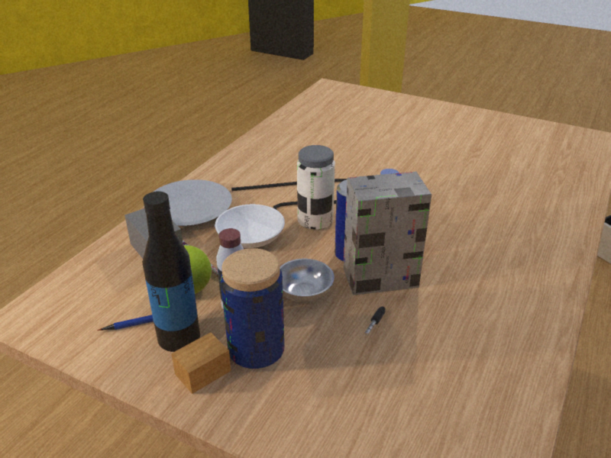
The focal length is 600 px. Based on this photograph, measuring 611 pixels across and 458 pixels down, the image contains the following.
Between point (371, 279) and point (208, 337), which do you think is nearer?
point (208, 337)

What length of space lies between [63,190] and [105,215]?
315mm

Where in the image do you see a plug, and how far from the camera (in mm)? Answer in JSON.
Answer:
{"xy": [376, 319], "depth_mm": 870}

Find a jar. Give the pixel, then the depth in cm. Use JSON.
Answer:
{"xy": [253, 308], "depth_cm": 73.9}

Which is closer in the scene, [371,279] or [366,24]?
[371,279]

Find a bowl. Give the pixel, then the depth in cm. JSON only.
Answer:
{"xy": [252, 224], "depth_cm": 108.2}

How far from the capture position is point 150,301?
79.5 cm

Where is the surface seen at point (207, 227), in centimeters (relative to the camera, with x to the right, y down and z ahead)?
(-17.6, -0.3, 108.2)

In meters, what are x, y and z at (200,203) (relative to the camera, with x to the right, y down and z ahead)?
(-0.198, -0.048, 1.140)

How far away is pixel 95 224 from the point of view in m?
2.453

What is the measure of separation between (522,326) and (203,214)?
0.577m

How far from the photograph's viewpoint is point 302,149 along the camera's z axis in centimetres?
102.3

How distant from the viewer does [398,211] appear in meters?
0.853

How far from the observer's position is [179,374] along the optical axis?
0.782 metres

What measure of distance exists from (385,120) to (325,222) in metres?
0.486

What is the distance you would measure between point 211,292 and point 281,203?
0.267m

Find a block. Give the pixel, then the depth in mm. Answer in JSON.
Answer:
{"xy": [201, 362], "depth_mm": 764}

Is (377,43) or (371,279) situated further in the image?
(377,43)

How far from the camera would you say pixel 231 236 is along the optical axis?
0.837m

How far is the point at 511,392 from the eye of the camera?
0.773m

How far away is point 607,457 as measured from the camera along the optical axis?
1.564 m
